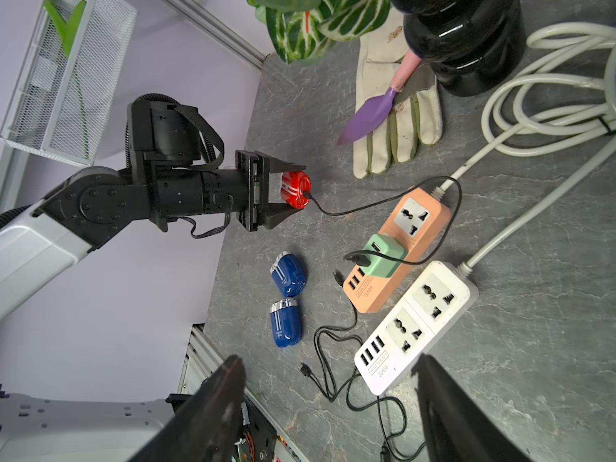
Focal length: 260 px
How far does the mint-green cube adapter lie from the point of view of this shot? Approximately 26.5 centimetres
The surface at (x=260, y=198) is less than 60 centimetres from camera, true? Yes
